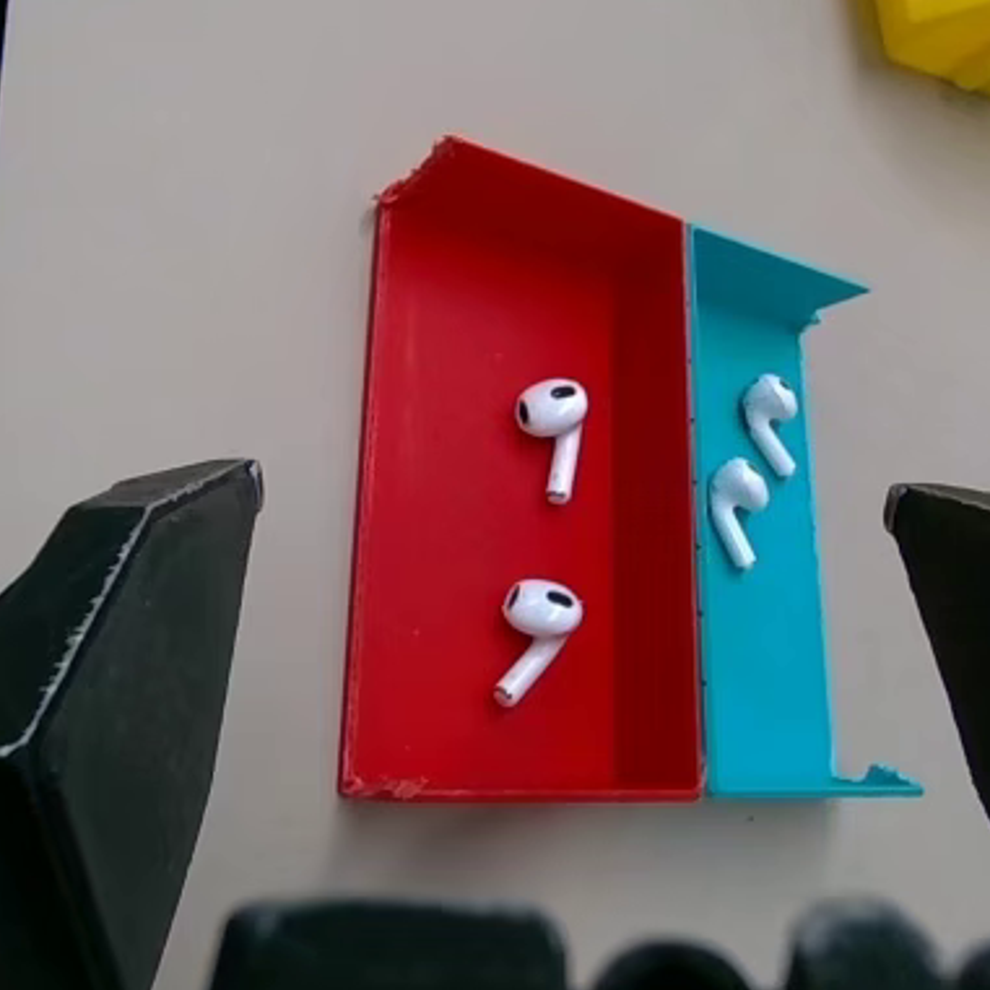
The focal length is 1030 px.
### longest dimension the red tray
(in centimetres)
15.0

### Could you tell me the width of the red tray? (in centimetres)
8.0

### how far the red tray at 520,276 from the earbud at 539,609
(in centimetres)
9.3

### Given the red tray and the earbud at 539,609, return the one farther from the camera.
red tray

